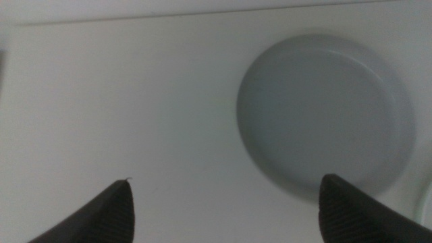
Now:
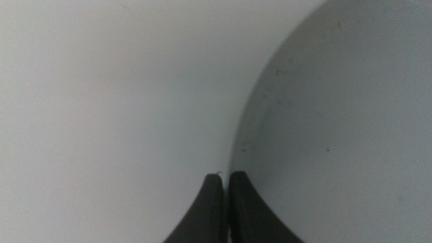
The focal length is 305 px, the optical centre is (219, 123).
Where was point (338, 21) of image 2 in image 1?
[288, 62]
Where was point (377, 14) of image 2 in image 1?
[304, 58]
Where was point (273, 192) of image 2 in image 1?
[271, 128]
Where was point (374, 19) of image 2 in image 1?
[302, 60]
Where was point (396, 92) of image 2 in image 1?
[318, 86]
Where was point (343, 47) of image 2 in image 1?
[291, 71]
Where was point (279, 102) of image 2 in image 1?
[268, 93]
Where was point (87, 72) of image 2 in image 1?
[193, 88]
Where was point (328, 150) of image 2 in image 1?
[292, 110]
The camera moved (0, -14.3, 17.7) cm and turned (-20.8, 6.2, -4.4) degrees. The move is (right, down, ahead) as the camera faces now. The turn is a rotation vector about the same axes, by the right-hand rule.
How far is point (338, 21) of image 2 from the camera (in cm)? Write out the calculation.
Same point in image 1: (288, 62)
Lens distortion: small
With the camera's turn undone = (288, 62) rotated by (20.8, -6.2, 4.4) degrees = (271, -60)
Disparity in y = -60 - 21 = -81 px
Pixels from centre = -60 - 123 = -183 px
Depth = (focal length × move down - pixels from centre × move ahead) / disparity = (305 × (-14.3) - (-183) × 17.7) / (-81) = (-4361.5 - (-3239.1)) / (-81) = -1122.4 / (-81) = 13.9 cm
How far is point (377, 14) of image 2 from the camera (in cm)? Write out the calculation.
Same point in image 1: (304, 58)
Lens distortion: small
With the camera's turn undone = (304, 58) rotated by (20.8, -6.2, 4.4) degrees = (289, -63)
Disparity in x = 289 - 377 = -88 px
Pixels from centre = 289 - 219 = 70 px
Depth = (focal length × move right - pixels from centre × move ahead) / disparity = (305 × 0 - 70 × 17.7) / (-88) = (0 - 1239) / (-88) = -1239 / (-88) = 14.1 cm
